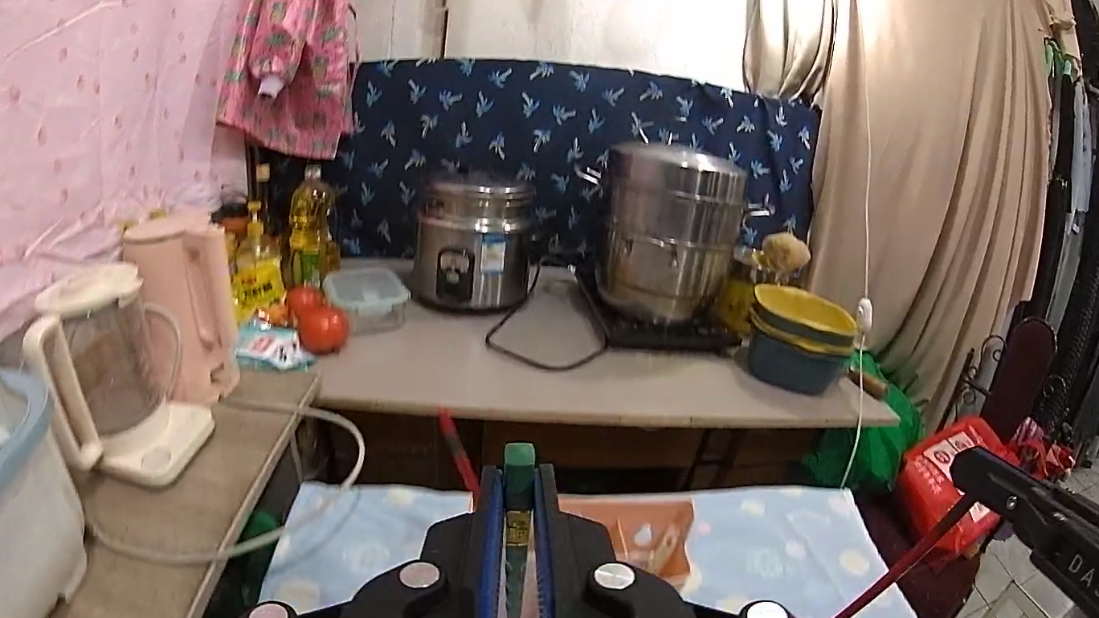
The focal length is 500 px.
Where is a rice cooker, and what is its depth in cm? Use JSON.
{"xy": [472, 251], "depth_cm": 91.0}
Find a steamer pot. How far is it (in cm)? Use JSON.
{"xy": [672, 230], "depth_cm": 81.6}
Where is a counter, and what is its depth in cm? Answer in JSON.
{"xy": [597, 382], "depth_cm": 79.9}
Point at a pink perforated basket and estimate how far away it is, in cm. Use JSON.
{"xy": [649, 537], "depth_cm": 41.4}
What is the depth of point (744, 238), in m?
1.120
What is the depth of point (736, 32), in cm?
105.5
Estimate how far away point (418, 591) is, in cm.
7.1
